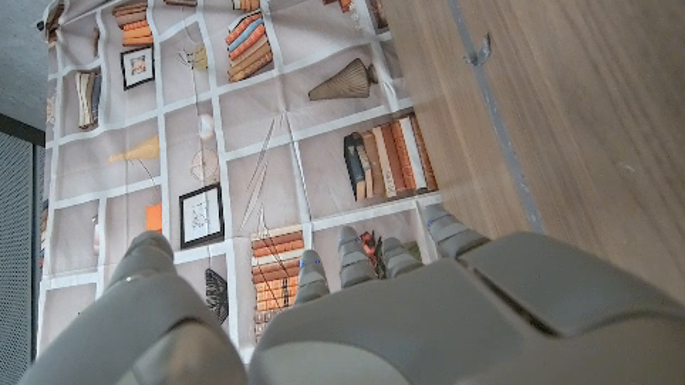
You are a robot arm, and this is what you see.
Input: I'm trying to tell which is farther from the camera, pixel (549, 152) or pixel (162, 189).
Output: pixel (162, 189)
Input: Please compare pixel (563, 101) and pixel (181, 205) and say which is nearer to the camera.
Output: pixel (563, 101)
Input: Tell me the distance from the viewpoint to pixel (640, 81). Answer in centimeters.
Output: about 15.9 centimeters
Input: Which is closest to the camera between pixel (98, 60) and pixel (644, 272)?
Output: pixel (644, 272)
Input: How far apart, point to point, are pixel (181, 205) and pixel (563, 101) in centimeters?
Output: about 62.7 centimeters
